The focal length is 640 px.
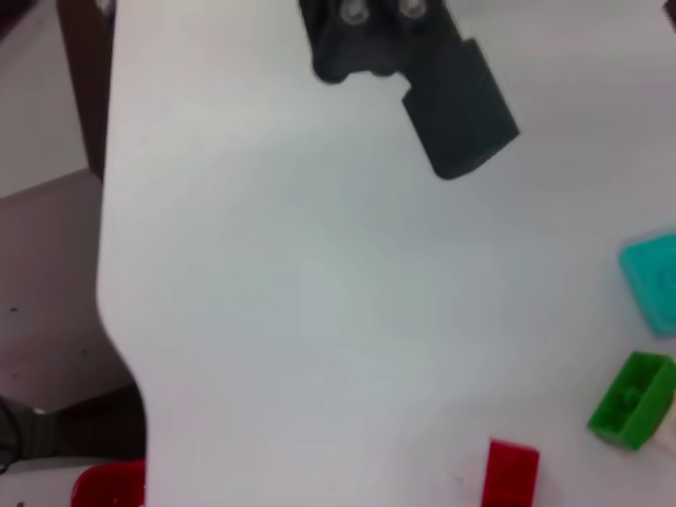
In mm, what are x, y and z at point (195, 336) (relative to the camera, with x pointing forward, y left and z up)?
(250, 58, -31)

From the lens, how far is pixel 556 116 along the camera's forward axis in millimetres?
267

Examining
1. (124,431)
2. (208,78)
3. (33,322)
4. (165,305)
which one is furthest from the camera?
(124,431)

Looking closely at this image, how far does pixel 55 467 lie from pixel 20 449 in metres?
0.29

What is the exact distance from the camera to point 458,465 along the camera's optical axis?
8.64 inches

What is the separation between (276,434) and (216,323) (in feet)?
0.16

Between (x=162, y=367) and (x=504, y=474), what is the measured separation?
131 millimetres

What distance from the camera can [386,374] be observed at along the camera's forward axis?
0.23 meters

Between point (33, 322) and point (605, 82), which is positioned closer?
point (605, 82)

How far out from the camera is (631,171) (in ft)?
0.83

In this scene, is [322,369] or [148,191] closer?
[322,369]

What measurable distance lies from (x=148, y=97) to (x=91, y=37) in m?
0.48

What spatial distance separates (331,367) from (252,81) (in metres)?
0.14

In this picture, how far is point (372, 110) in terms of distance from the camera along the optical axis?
0.918 feet

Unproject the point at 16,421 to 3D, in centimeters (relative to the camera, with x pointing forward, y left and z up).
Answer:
(102.2, 51.8, -26.0)

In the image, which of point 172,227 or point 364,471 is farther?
point 172,227

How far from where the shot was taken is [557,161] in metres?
0.26

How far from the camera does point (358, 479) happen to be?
0.22 metres

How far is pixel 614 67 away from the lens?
0.27 m

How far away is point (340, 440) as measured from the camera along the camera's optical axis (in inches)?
8.97

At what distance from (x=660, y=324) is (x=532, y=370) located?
45 mm

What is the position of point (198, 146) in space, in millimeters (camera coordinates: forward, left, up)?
(284, 65, 49)

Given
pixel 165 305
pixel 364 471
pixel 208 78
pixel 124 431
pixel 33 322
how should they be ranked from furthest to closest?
pixel 124 431 → pixel 33 322 → pixel 208 78 → pixel 165 305 → pixel 364 471
